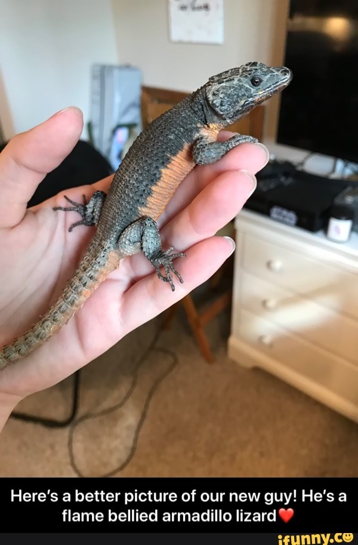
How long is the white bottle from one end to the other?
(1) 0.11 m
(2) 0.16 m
1
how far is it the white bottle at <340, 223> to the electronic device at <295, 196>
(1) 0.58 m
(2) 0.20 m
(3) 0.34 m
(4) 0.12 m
2
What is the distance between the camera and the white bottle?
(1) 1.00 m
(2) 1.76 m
2
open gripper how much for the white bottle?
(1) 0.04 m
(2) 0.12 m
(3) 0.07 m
3
